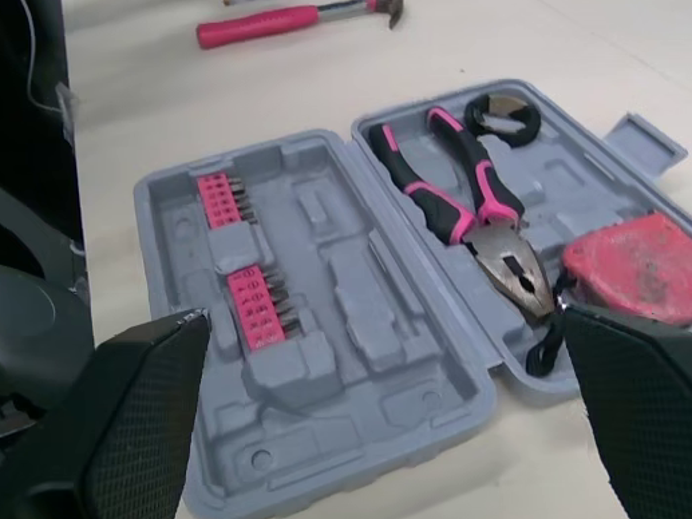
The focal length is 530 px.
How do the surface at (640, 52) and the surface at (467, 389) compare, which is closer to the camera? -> The surface at (467, 389)
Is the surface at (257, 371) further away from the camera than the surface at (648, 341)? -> Yep
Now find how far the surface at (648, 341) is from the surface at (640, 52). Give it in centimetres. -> 40.8 cm
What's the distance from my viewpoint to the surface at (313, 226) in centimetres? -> 27.6 cm
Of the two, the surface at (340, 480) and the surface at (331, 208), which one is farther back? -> The surface at (331, 208)
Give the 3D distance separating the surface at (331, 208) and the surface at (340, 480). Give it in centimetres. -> 14.7 cm
